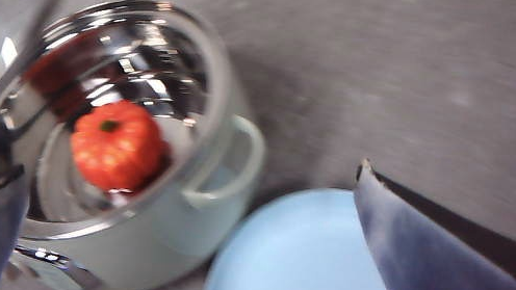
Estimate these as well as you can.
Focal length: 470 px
[request] What lateral offset separates the orange-red pumpkin at (x=117, y=146) from the gripper's fingertips?
[reply] left: 0.062 metres
[request] What lateral offset separates the plate at (x=300, y=274) from the gripper's fingertips?
[reply] right: 0.086 metres
[request] Along the approach axis, how far is the plate at (x=300, y=274) ahead of the jaws?
[reply] about 0.183 metres
[request] How far should I advance the hand so its fingertips are level with the orange-red pumpkin at (x=117, y=146)?
[reply] about 0.222 metres
[request] What's the vertical misalignment between the gripper heading and the plate at (x=300, y=274), seen in the wrist cam?
[reply] down: 0.206 metres
